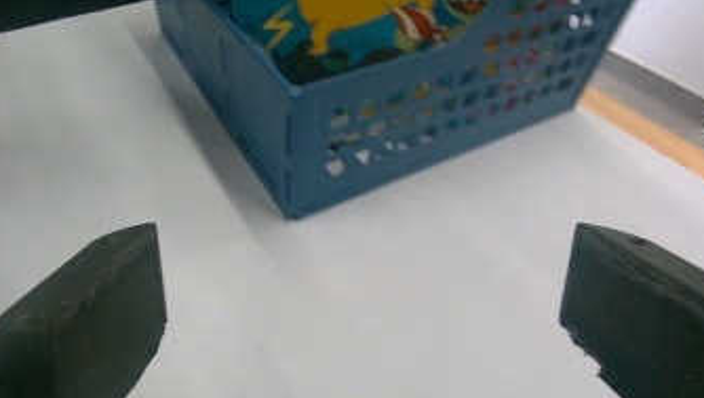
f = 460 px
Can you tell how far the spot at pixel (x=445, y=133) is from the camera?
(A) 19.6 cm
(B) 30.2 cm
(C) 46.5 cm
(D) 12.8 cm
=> B
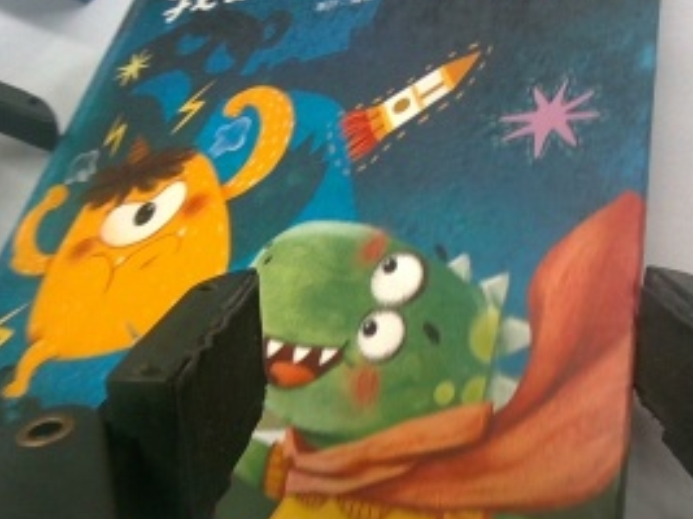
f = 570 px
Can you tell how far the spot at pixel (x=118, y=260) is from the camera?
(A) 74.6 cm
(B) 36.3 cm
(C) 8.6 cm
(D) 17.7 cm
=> D
